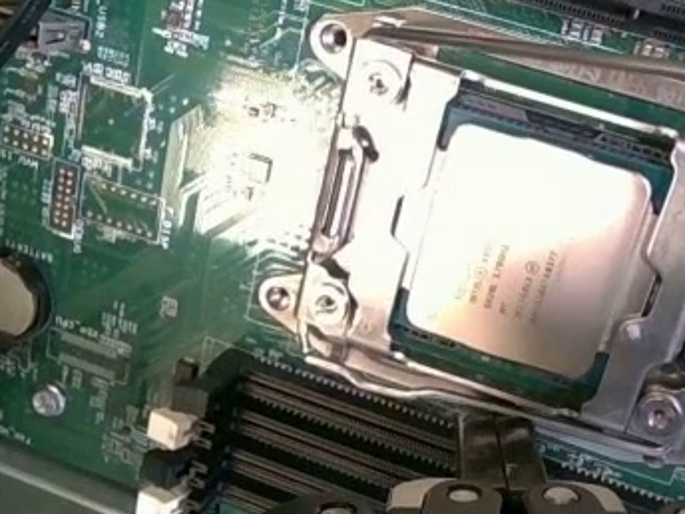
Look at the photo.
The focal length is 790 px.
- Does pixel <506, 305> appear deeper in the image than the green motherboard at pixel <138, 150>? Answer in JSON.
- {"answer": false}
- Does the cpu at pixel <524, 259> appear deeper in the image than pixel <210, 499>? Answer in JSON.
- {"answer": false}
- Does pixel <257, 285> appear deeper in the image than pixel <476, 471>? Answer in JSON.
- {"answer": true}
